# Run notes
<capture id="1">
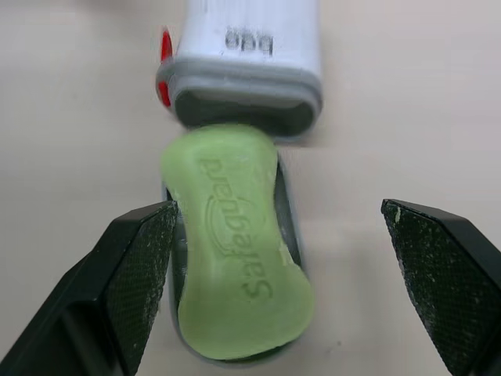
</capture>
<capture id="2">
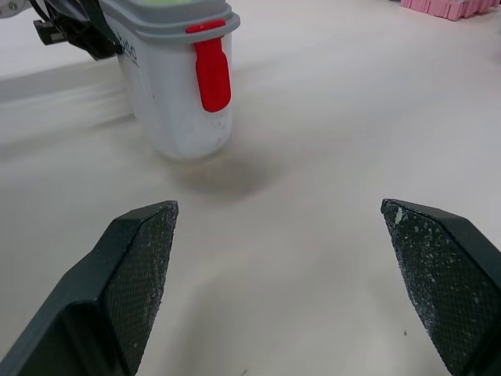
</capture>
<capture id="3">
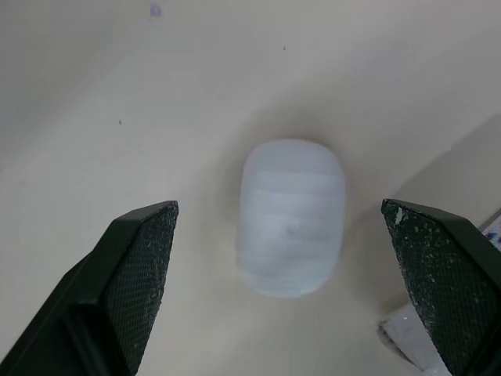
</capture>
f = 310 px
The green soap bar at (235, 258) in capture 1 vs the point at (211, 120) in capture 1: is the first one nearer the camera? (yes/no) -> Yes
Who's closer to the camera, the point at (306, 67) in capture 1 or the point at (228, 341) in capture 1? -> The point at (228, 341) in capture 1
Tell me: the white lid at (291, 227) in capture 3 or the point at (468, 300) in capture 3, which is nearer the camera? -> The point at (468, 300) in capture 3
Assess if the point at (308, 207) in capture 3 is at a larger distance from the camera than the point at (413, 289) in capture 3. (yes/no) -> Yes
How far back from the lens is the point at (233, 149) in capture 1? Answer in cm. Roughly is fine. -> Around 12 cm
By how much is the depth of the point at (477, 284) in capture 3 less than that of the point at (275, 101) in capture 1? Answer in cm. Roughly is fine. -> 6 cm
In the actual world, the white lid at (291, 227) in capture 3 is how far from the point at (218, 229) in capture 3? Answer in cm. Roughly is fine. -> Around 3 cm
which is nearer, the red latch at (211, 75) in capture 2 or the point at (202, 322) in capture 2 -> The point at (202, 322) in capture 2
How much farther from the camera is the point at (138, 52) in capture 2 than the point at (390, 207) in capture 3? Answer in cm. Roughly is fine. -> 6 cm
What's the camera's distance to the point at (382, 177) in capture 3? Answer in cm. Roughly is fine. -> Around 12 cm
